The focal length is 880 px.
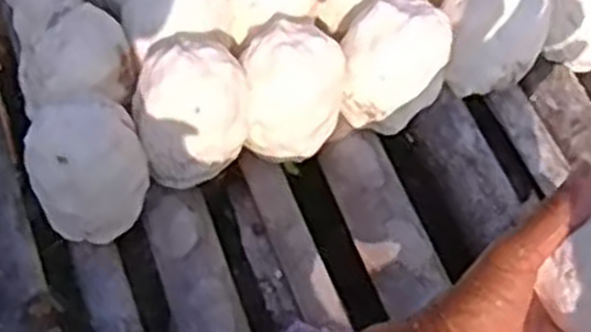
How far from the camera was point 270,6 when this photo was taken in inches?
26.09

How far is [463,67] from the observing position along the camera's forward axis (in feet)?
2.234

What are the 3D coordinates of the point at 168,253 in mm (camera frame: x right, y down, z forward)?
(-91, 62, 629)

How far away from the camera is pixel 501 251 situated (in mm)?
444

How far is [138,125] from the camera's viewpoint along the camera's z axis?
0.617 m

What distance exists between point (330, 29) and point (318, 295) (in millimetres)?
212

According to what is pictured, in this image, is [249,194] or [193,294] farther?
[249,194]

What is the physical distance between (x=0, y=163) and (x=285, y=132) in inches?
8.48

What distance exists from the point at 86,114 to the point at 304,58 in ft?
0.514

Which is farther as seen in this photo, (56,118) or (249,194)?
(249,194)

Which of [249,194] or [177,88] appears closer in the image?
[177,88]

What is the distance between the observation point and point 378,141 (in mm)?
694

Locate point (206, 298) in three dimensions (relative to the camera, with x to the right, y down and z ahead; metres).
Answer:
(-0.062, 0.092, 0.616)

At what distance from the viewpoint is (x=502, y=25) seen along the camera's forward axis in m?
0.663

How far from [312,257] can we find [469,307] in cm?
22.1

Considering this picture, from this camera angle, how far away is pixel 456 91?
2.276 ft

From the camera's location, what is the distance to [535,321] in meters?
0.473

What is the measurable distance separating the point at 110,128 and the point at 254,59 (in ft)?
0.379

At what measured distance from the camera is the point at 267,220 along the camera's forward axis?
661mm

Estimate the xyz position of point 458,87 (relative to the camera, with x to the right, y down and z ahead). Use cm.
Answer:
(12.7, -6.2, 69.2)

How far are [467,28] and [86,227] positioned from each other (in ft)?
1.041
